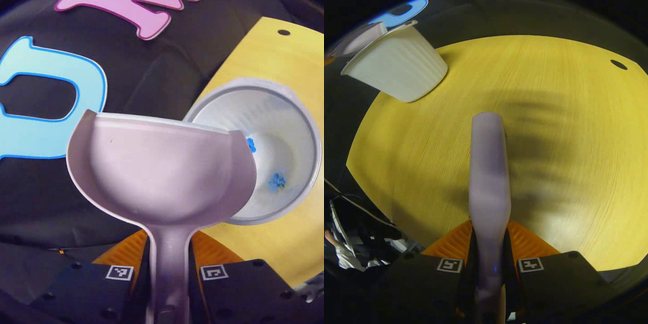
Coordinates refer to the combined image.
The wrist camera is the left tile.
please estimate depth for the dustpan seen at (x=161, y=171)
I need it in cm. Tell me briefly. Close to 14.7 cm.
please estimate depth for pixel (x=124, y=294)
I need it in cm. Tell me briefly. Close to 4.7 cm.
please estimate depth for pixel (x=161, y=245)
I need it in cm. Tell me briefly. Close to 9.6 cm.
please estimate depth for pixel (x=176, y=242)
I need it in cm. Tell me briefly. Close to 9.7 cm.
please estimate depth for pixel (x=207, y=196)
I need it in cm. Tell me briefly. Close to 14.4 cm.
